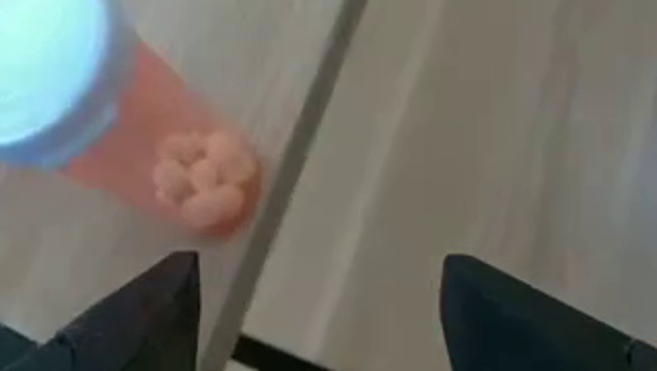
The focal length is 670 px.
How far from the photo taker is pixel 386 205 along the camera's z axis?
0.273 meters

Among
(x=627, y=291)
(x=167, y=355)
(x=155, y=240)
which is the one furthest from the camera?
(x=627, y=291)

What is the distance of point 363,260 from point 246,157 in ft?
0.490

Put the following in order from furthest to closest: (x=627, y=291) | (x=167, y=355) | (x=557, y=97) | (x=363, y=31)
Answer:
(x=363, y=31) > (x=557, y=97) > (x=627, y=291) > (x=167, y=355)

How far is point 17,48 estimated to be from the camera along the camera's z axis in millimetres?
80

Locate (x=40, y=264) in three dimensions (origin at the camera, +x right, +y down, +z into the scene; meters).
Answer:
(-0.063, 0.017, 0.140)

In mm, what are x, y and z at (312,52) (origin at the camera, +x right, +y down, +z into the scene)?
(-4, -27, 137)

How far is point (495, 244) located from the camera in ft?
0.848

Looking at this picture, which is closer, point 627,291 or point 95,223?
point 95,223

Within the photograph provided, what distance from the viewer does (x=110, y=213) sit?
13.9cm

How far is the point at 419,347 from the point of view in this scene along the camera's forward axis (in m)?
0.255

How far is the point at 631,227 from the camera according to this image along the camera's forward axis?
24.9 centimetres

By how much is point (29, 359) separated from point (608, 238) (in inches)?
8.86

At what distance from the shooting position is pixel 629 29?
269 millimetres

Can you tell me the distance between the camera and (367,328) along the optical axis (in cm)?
26.1

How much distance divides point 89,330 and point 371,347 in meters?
0.195

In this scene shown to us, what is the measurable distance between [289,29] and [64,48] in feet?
0.221

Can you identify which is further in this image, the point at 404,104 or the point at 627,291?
the point at 404,104

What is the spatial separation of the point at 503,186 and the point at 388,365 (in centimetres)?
8.1

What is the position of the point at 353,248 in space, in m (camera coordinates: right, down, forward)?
(0.009, 0.025, 0.271)

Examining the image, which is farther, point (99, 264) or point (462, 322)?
point (99, 264)

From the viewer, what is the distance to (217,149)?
0.120 m

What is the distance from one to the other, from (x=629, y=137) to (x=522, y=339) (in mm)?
199
